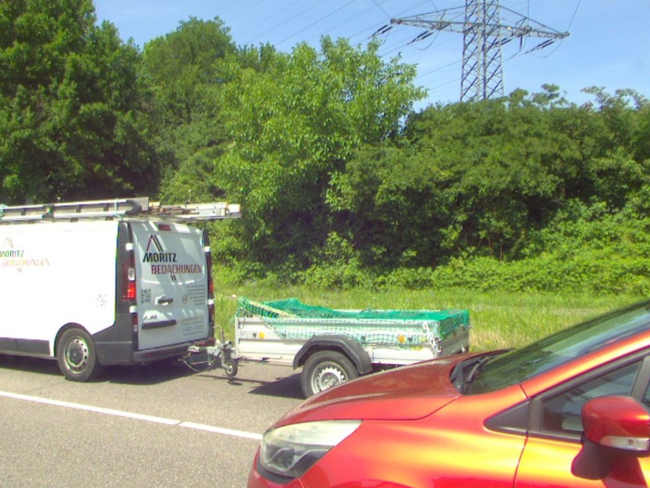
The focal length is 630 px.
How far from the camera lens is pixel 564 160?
62.9ft

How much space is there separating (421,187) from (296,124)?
398cm

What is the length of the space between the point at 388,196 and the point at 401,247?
163 cm

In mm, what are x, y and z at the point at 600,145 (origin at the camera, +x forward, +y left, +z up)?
(20337, -8137, 2831)

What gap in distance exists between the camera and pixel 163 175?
26.0 m

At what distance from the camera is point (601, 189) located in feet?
65.1

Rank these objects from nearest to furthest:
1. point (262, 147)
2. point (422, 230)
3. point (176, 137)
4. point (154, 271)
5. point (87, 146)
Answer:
point (154, 271), point (422, 230), point (262, 147), point (87, 146), point (176, 137)

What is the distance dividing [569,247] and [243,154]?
1063 cm

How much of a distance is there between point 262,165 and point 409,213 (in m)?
4.86

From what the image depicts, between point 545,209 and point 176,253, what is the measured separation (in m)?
14.3

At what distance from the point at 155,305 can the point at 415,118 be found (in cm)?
1493

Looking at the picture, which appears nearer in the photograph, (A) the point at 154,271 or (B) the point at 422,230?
(A) the point at 154,271

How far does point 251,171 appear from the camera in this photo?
831 inches

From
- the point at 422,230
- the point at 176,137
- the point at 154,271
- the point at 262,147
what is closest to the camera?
the point at 154,271

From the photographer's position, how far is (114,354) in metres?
7.02

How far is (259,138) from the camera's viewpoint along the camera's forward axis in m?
22.3

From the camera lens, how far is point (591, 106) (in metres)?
20.9

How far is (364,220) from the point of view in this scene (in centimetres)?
1931

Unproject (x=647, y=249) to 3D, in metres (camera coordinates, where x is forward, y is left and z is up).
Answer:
(16.99, -7.90, -0.13)

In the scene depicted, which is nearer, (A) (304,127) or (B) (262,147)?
(A) (304,127)

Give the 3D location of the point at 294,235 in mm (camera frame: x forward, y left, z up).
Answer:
(20125, 1028, 255)

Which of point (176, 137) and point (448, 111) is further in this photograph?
point (176, 137)

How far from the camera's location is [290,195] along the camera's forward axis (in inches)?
799
